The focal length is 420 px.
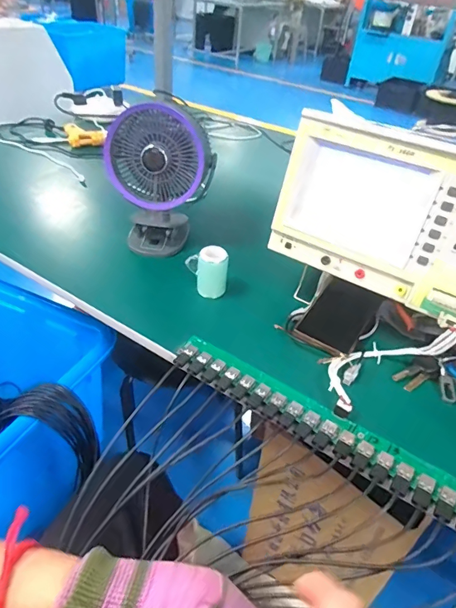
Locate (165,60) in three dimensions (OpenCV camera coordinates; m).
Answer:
(-0.188, -0.730, 1.272)

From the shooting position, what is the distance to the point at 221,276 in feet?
1.912

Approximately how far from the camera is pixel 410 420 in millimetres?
464

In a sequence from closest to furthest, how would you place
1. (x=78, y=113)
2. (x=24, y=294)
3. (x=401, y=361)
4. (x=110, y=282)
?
(x=401, y=361)
(x=24, y=294)
(x=78, y=113)
(x=110, y=282)

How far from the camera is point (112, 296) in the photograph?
145.1cm

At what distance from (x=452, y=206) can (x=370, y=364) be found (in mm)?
200

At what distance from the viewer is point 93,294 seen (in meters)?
1.440

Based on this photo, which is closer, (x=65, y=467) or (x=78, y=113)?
(x=65, y=467)

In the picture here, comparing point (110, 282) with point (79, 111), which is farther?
point (110, 282)

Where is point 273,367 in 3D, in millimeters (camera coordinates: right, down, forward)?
(57, 79, 527)

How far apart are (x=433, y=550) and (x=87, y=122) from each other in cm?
124.3

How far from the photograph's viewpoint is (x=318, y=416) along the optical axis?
448mm

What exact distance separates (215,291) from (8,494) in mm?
422

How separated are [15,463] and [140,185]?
456 millimetres

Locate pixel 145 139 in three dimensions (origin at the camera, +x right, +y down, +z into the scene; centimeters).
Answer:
(-12.3, -24.4, 63.0)

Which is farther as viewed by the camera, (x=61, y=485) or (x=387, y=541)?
(x=61, y=485)

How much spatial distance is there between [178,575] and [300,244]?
39.9 cm

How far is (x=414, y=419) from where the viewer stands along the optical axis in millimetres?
466

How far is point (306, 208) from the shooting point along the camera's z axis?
0.512 m

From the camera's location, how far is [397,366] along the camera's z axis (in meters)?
0.515

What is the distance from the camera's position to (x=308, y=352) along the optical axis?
0.529 m

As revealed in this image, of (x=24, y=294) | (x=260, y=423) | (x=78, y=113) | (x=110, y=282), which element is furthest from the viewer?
(x=110, y=282)

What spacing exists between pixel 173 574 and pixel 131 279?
4.182ft
